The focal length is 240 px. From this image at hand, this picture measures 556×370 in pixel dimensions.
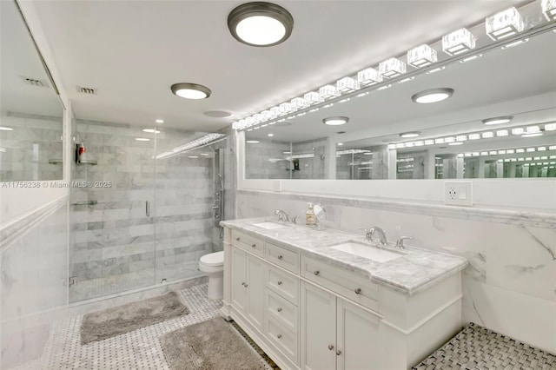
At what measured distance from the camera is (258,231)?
6.65 ft

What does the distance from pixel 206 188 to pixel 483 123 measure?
11.5 ft

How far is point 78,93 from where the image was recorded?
2.19 metres

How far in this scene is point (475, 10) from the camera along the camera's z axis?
110 centimetres

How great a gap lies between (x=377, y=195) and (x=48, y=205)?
206cm

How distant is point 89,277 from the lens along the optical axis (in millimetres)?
3129

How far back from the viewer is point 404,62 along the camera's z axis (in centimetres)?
147

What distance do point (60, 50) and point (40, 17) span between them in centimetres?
34

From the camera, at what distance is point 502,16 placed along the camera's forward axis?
1.06m

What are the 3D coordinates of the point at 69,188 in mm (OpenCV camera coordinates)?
(-2328, 34, 2723)

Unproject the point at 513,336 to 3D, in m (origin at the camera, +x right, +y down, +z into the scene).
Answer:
(1.12, 0.72, 1.16)

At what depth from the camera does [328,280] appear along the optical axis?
1.38 meters

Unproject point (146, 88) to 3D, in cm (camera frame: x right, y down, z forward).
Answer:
(-113, -83, 208)

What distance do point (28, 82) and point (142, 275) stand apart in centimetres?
298

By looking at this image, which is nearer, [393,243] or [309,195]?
[393,243]

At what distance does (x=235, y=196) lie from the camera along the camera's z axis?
3.41 m

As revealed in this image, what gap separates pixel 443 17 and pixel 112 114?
10.7 feet

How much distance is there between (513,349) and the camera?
3.53 ft

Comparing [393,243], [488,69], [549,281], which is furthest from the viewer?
[393,243]

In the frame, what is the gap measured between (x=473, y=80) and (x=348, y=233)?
123 cm

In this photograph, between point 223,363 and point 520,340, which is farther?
point 223,363

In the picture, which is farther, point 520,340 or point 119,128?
point 119,128

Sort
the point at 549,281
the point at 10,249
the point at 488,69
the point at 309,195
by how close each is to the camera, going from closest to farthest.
the point at 10,249
the point at 549,281
the point at 488,69
the point at 309,195
